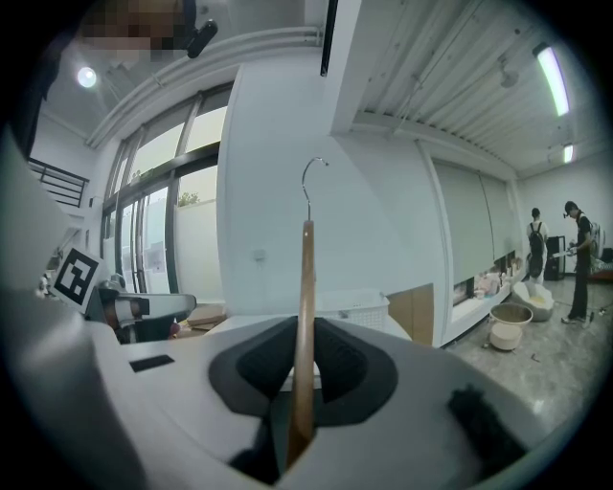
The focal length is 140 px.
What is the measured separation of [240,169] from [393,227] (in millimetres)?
1599

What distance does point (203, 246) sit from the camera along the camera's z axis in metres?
1.565

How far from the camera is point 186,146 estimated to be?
1664 millimetres

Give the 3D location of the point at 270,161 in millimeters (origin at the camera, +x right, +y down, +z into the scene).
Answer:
(-356, -812, 1288)

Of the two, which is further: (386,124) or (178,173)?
(178,173)

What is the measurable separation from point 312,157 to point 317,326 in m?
1.509

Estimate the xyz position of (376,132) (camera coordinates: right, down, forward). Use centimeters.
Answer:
(81.4, -129.3, 133.6)

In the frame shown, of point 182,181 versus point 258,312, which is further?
point 182,181

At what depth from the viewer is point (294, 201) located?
1.261 metres

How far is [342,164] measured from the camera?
51.21 inches

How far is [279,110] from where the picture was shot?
134.7cm

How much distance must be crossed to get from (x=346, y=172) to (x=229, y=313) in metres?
1.729

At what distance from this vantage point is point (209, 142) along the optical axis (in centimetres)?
164.9

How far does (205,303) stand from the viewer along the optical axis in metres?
1.506

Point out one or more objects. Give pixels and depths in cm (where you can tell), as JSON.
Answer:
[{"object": "container", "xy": [360, 312], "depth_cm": 52.5}, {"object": "hanger", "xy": [306, 288]}]

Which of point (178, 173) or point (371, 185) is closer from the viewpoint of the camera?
point (371, 185)

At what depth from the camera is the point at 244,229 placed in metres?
1.237

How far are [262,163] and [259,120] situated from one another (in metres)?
0.658
